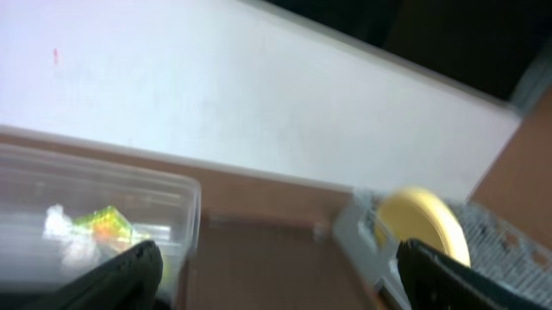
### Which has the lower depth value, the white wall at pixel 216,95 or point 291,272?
Point 291,272.

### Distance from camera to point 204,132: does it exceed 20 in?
Yes.

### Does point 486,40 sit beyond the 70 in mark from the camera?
No.

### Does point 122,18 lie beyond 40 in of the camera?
No.

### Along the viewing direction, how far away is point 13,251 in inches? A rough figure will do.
12 in.

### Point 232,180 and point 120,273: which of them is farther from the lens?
Point 232,180.

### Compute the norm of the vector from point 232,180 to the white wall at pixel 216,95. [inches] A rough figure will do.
8 in.

